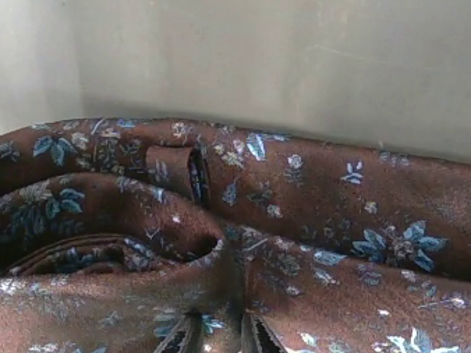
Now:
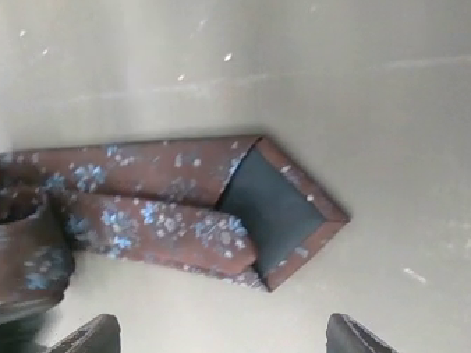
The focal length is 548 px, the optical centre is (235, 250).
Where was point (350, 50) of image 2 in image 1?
out of view
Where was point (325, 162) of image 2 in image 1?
out of view
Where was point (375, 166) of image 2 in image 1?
out of view
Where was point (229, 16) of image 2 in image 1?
out of view
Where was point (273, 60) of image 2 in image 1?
out of view
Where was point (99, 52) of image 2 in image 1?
out of view
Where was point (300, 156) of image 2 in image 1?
out of view
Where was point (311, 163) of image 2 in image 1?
out of view
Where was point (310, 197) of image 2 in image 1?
out of view
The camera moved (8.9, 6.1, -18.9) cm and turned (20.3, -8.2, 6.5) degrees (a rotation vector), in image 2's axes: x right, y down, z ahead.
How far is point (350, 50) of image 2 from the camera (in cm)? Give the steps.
In image 1: out of view, so can't triangulate
Estimated depth ≈ 22.5 cm
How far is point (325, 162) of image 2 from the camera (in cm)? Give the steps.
In image 1: out of view, so can't triangulate
Estimated depth ≈ 24.7 cm
